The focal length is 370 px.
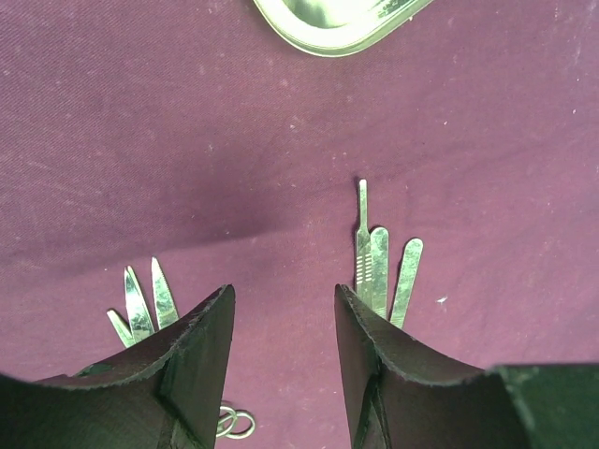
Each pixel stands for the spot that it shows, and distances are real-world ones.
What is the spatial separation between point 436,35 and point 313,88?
0.201 feet

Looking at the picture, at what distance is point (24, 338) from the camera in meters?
0.172

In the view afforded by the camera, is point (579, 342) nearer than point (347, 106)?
No

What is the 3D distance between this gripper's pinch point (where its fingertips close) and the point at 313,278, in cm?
5.9

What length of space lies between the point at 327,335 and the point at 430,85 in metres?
0.155

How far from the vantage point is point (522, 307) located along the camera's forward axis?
0.281 m

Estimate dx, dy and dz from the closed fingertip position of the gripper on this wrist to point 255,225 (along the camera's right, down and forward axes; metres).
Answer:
(-0.017, -0.025, 0.031)

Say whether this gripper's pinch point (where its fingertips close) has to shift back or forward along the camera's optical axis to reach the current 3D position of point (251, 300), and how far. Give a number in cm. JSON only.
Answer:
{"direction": "forward", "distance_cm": 5.2}

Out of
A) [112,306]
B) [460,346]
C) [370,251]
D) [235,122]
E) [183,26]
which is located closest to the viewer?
[183,26]

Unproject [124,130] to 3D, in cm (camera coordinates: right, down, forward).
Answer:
(-7.2, -3.8, 14.3)

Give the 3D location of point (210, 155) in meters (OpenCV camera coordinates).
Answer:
(-0.041, -0.031, 0.158)

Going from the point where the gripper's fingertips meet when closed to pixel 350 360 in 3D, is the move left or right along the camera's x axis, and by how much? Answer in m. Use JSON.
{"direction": "right", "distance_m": 0.020}

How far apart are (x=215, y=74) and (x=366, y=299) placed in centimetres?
15.2

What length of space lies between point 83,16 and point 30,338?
146 millimetres

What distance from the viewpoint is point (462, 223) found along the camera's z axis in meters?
0.219

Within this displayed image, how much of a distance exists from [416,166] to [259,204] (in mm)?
84

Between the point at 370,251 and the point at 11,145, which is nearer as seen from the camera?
the point at 11,145

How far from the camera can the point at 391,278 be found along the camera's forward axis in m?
0.224

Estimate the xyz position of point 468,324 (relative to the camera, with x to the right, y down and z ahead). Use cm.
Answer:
(12.1, 7.2, 27.0)

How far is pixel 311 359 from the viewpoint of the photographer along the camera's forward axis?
0.238m

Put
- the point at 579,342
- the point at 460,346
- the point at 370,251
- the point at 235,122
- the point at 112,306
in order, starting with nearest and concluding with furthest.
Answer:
the point at 235,122
the point at 112,306
the point at 370,251
the point at 460,346
the point at 579,342

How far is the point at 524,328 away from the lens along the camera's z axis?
296 millimetres

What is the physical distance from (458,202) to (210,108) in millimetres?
146

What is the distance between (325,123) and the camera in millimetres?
165

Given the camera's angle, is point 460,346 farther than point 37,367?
Yes

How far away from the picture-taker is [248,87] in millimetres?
149

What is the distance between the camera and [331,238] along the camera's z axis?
0.196 meters
